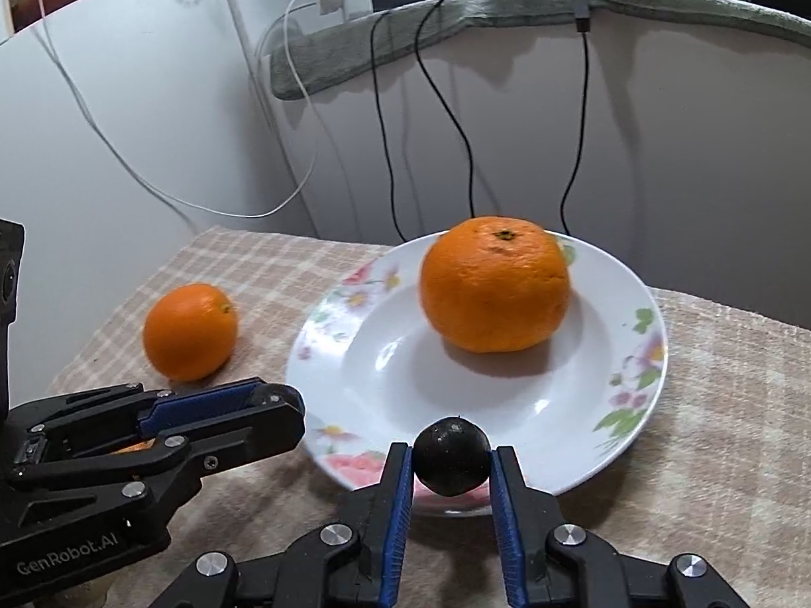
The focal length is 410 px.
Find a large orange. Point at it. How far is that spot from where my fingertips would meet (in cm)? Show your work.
Where the fingertips would meet: at (450, 466), depth ≈ 12.9 cm
Large orange: at (493, 283), depth ≈ 16.9 cm
Ahead = object depth - fingertip depth = 16.9 - 12.9 = 4.0 cm
Right of the fingertips ≈ 1.9 cm
Down from the fingertips ≈ -6.6 cm
Straight-line distance = √(ahead² + right² + down²) = √(4.0² + 1.9² + (-6.6)²) = 7.9 cm
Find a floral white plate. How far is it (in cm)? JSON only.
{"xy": [372, 370], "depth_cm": 20.9}
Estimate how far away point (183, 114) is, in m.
0.37
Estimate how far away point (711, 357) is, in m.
0.18
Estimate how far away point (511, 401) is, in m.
0.19
